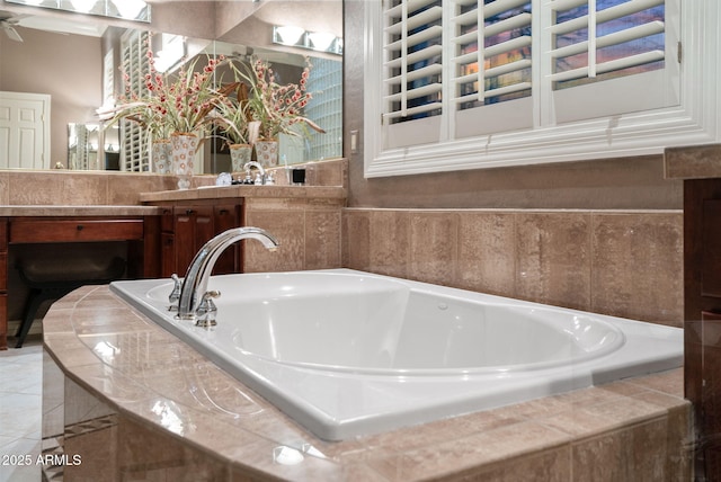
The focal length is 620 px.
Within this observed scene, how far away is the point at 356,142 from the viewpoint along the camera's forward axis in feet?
9.18

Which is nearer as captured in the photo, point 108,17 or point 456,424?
point 456,424

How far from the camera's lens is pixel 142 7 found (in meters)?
4.23

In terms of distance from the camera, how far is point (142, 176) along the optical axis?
4.26 m

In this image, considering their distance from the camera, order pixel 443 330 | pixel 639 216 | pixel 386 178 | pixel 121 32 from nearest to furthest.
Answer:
pixel 639 216 < pixel 443 330 < pixel 386 178 < pixel 121 32

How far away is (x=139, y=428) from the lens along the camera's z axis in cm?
86

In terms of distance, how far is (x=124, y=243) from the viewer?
4316mm

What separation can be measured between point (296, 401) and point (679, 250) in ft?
3.48

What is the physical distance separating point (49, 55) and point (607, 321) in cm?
389

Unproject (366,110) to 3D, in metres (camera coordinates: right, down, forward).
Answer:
(0.03, -0.56, 2.68)

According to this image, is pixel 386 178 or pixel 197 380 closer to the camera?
pixel 197 380

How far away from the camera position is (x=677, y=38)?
1.46m

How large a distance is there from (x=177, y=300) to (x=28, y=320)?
2340 mm

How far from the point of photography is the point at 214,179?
428cm

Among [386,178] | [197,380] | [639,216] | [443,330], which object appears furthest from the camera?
[386,178]

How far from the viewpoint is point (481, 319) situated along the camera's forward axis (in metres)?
1.80

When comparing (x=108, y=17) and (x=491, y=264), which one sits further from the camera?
(x=108, y=17)

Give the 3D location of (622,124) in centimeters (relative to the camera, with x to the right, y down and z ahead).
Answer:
(68, -30, 160)

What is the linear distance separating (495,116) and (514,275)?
0.52m

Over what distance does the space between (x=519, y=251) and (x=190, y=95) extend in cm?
285

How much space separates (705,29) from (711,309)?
0.81 m

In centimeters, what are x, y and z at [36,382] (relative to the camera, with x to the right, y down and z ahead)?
(-146, 64, 279)

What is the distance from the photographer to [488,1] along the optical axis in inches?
79.3
